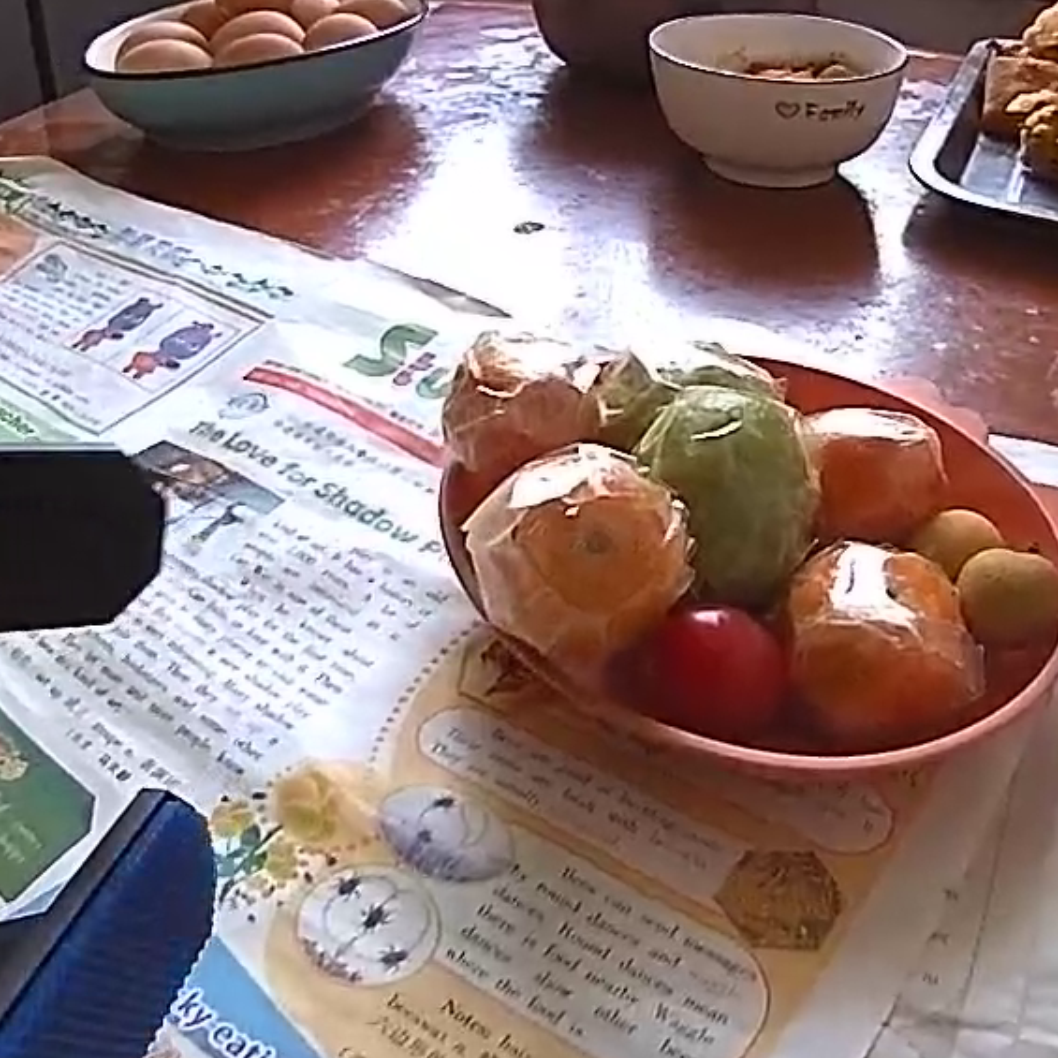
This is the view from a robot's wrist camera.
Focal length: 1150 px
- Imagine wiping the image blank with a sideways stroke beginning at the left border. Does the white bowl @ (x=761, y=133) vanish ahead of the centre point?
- no
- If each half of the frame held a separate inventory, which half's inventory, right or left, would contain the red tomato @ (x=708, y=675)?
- right
